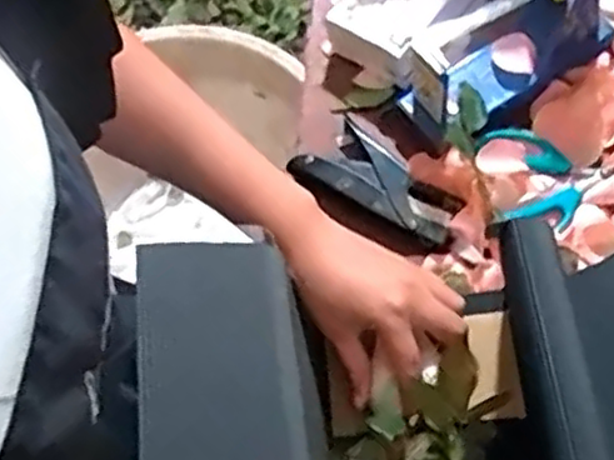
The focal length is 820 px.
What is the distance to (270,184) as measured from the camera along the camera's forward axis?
58.1 centimetres

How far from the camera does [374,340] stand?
576 mm

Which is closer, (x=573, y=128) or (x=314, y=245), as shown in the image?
(x=314, y=245)

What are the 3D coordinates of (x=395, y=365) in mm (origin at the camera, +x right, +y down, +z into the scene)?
(61, 93, 559)

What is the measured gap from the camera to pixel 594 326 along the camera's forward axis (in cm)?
55.1

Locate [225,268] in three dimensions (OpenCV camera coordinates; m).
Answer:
(-0.049, 0.024, 0.511)

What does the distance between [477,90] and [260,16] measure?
1329mm

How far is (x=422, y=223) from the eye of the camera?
27.43 inches

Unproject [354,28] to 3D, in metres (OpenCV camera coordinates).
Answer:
(0.045, -0.184, 0.769)

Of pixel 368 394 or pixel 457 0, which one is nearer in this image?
pixel 368 394

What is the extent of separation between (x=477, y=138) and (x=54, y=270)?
0.50 m

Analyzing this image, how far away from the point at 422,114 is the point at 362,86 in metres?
0.08

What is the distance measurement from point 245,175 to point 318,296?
97mm

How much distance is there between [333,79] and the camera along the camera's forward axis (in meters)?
0.80

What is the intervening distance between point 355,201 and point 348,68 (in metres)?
0.15

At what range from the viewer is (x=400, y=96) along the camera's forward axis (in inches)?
28.89

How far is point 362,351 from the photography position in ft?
1.86

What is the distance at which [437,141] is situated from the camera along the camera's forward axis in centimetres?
72.9

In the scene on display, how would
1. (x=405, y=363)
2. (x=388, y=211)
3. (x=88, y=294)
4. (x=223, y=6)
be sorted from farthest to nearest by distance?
(x=223, y=6), (x=388, y=211), (x=405, y=363), (x=88, y=294)

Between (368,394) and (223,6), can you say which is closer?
(368,394)

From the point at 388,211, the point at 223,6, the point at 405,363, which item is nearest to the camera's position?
the point at 405,363

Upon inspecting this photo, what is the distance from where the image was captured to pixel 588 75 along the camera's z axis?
28.95 inches

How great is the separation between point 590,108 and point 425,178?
0.16m
